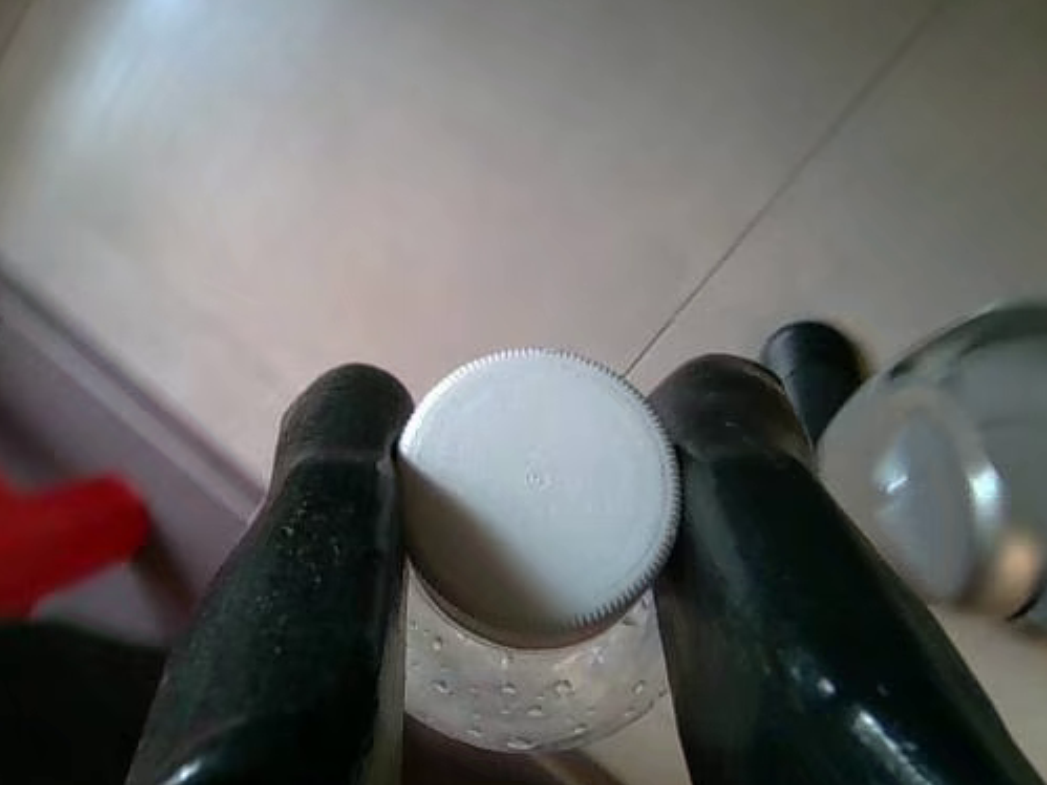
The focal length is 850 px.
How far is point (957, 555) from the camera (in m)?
0.252
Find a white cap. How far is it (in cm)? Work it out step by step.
Position in the image: (538, 462)
Edges: (539, 351), (539, 645)
Size in the image = 645 - 351 = 294 px
Actual size: about 2.8 cm
Depth = focal length * actual size / size in the image = 850 * 2.8 / 294 = 8.1 cm
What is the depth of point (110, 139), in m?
0.726
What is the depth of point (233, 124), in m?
0.691
